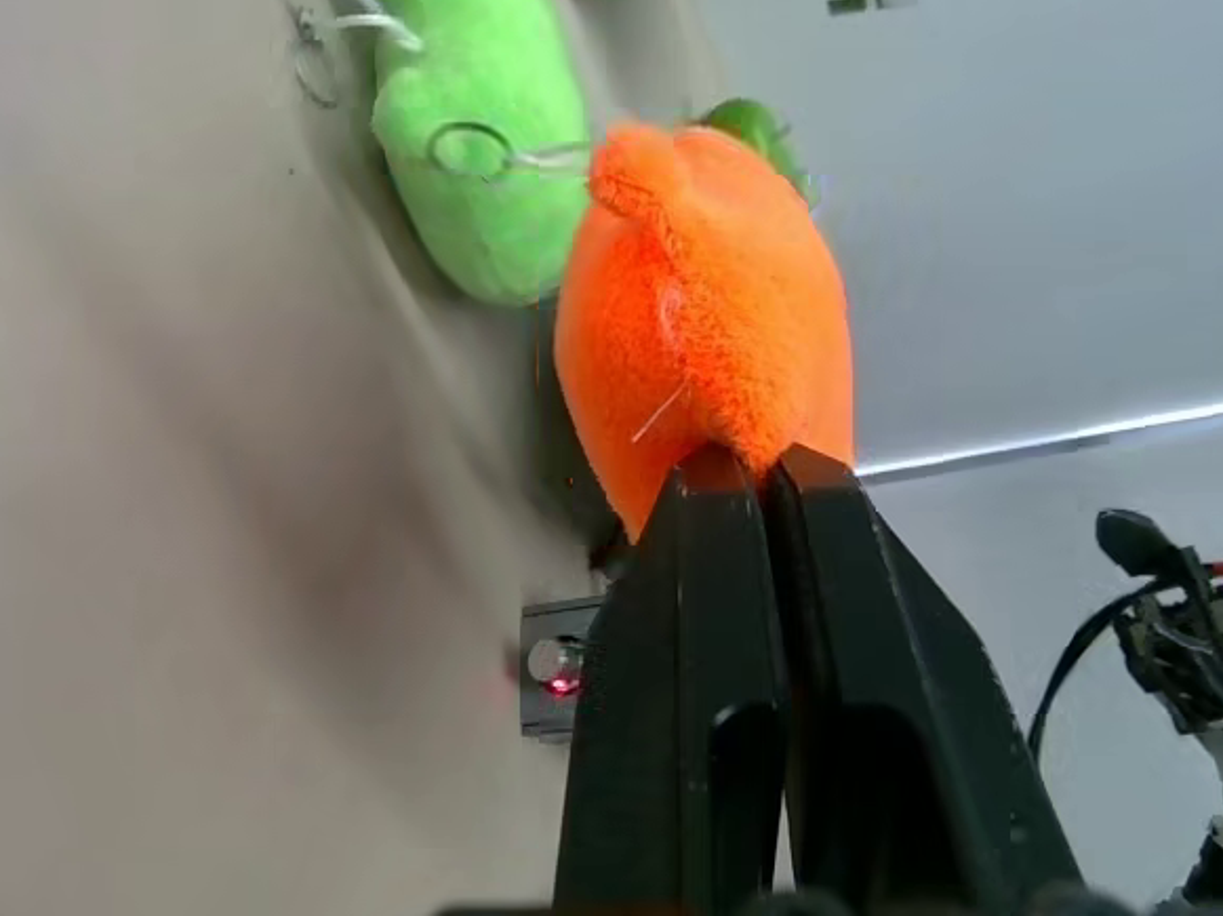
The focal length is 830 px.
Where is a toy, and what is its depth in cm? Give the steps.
Position in the image: (489, 68)
Edge pixels: (375, 106), (583, 103)
Apparent size = sqrt((583 - 375)^2 + (106 - 103)^2) = 208 px
Actual size ≈ 5.4 cm
Distance from the camera = focal length * actual size / apparent size = 830 * 5.4 / 208 = 21.5 cm
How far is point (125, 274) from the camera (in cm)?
13.4
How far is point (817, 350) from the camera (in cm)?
10.3
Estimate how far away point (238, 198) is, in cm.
16.0
